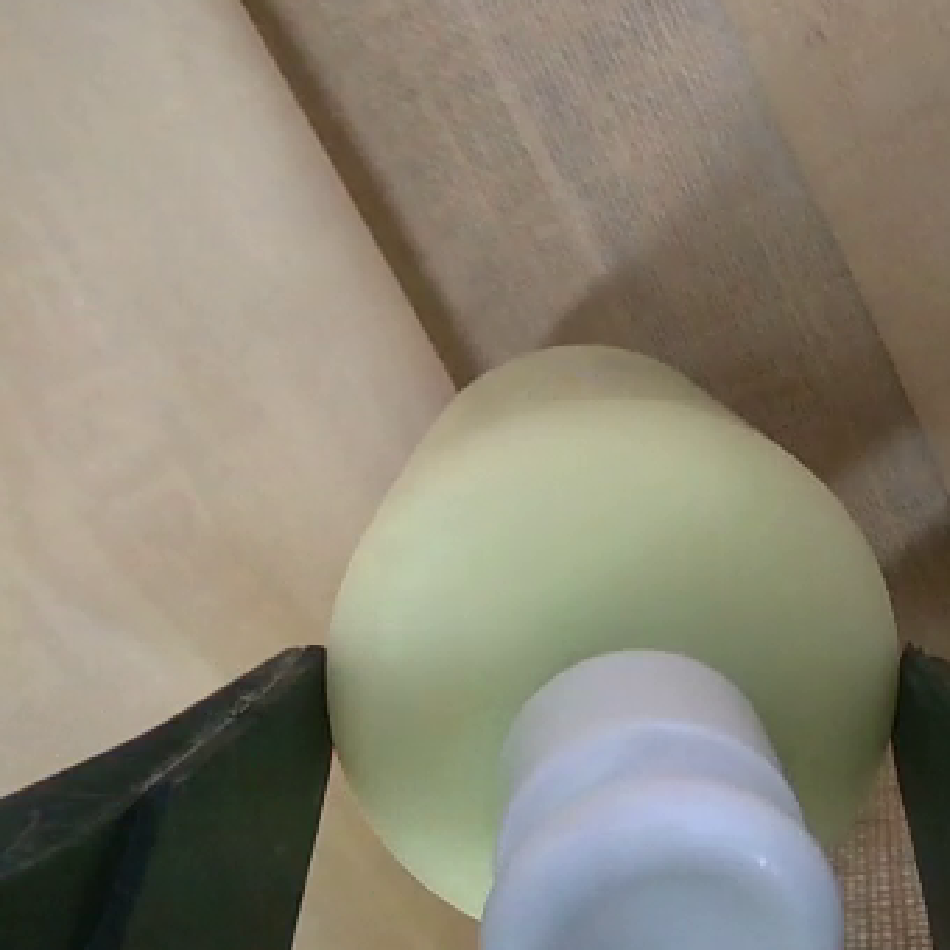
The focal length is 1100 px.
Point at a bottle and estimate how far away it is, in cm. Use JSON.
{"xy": [616, 638], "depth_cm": 12.6}
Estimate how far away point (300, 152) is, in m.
0.279
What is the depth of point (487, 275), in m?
0.300
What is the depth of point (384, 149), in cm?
29.3
